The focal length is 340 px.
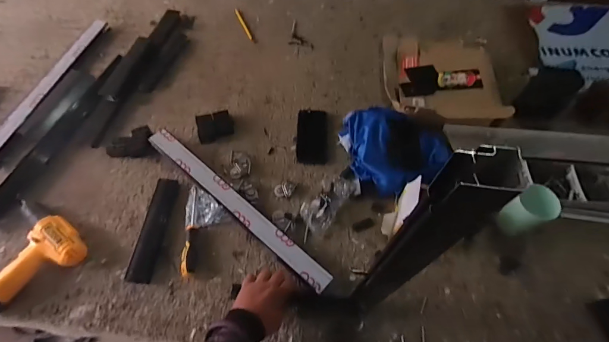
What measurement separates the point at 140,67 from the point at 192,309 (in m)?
0.704

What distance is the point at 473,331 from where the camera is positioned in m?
0.644

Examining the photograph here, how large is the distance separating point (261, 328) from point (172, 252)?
281 mm

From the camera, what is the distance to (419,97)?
0.915 meters

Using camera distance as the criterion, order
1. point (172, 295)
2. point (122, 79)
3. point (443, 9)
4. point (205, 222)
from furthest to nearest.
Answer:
point (443, 9)
point (122, 79)
point (205, 222)
point (172, 295)

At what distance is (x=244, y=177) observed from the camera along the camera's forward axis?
2.664 feet

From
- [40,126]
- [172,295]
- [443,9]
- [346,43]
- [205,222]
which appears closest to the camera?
[172,295]

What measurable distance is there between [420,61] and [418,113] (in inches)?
11.03

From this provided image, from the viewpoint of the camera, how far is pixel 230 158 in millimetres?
841

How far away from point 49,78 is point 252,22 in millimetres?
613

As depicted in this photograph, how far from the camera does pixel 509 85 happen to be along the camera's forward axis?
95.4cm

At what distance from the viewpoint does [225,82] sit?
3.231 ft

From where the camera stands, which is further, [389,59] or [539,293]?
[389,59]

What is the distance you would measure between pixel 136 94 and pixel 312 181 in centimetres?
55.5

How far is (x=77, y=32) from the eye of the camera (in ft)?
3.468

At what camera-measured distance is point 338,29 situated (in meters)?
1.095

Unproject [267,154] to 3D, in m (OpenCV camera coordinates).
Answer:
(-0.093, -0.042, 0.856)

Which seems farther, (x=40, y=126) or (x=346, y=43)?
(x=346, y=43)

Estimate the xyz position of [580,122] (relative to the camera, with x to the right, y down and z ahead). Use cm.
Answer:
(73.8, -13.0, 90.1)

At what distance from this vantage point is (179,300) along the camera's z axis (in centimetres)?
66.8

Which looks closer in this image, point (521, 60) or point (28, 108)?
point (28, 108)

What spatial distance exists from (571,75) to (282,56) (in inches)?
31.47

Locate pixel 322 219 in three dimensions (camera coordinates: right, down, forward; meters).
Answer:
(0.039, 0.110, 0.754)
